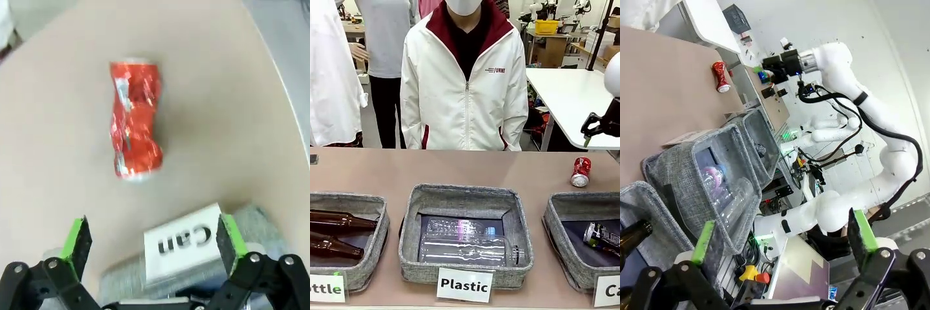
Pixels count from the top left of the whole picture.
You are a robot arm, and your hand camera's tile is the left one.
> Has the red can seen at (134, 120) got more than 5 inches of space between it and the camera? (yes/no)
yes
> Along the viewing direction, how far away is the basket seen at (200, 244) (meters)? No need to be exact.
That's 0.27 meters.
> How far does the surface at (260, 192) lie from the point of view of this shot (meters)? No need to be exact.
0.29 meters or so.
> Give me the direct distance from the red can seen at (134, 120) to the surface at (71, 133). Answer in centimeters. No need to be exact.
It's about 10 centimeters.
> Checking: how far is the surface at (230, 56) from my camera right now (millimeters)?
255 millimeters or so.
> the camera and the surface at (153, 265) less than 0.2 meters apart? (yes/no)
no
